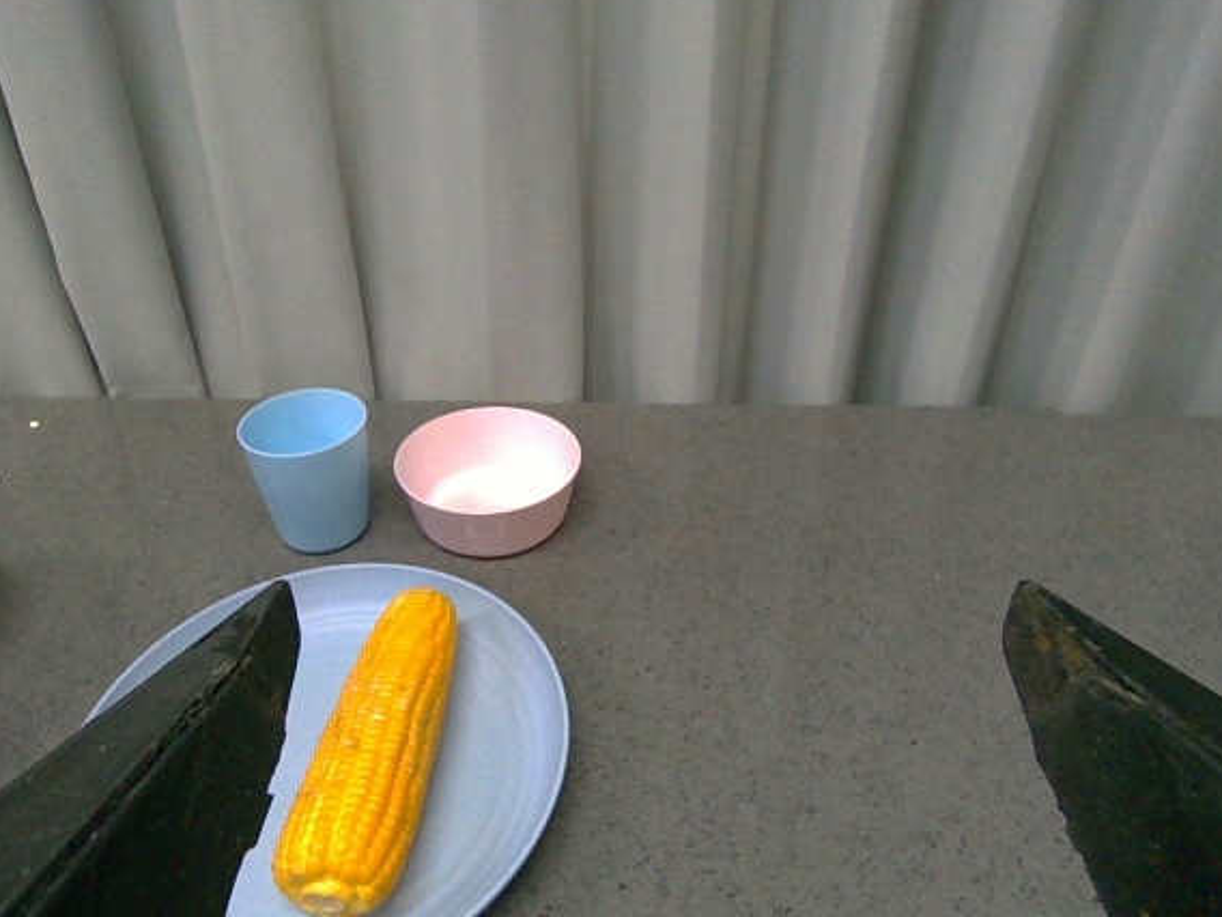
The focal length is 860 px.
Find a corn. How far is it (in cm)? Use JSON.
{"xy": [360, 799], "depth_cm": 33.5}
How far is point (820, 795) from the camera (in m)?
0.389
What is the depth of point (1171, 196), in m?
0.591
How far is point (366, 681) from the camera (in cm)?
38.6
